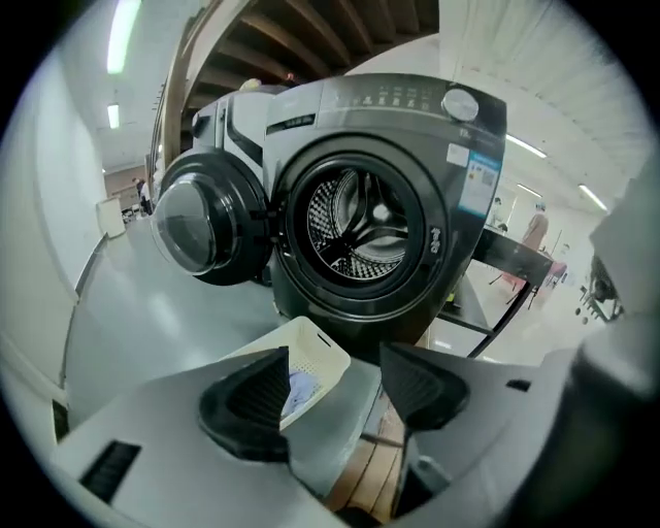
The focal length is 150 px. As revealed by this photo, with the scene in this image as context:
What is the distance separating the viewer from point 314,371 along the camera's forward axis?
0.503 m

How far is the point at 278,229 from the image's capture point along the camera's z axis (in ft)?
1.534

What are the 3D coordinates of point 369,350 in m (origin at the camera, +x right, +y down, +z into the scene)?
(0.130, 0.306, 0.520)

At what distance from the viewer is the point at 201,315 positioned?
2.111ft

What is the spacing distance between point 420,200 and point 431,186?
3.5cm

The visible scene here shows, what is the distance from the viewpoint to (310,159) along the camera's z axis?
0.331m

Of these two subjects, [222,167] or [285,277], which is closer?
[222,167]

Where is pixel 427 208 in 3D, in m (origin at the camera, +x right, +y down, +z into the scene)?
(0.183, -0.113, 0.268)

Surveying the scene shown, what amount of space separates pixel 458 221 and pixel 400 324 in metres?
0.307

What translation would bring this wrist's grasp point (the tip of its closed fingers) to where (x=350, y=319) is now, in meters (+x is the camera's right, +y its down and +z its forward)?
(0.044, 0.117, 0.373)

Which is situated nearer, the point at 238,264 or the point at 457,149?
the point at 457,149

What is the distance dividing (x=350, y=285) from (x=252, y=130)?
0.762 metres

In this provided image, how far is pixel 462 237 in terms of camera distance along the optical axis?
0.838ft

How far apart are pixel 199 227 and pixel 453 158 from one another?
57.5cm

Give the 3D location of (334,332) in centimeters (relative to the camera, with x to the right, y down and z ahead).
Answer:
(0.2, 25.2, 56.3)

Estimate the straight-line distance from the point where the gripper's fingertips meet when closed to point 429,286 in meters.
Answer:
0.309

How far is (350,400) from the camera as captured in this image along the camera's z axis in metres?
0.439

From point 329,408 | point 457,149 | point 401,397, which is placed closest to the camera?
point 401,397

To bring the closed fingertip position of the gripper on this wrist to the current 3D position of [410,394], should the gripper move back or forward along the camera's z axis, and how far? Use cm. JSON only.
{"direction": "back", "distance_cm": 4.9}

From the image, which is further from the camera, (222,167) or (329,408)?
(329,408)

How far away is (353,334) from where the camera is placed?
51.9 centimetres

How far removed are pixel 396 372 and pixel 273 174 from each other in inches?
19.52

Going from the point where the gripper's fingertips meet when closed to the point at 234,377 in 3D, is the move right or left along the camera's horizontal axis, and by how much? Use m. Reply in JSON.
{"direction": "left", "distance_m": 0.050}

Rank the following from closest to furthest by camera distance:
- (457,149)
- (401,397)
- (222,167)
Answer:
(401,397)
(457,149)
(222,167)

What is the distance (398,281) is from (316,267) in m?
0.255

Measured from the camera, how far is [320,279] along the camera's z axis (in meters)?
0.495

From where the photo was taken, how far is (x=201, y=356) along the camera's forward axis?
0.476 metres
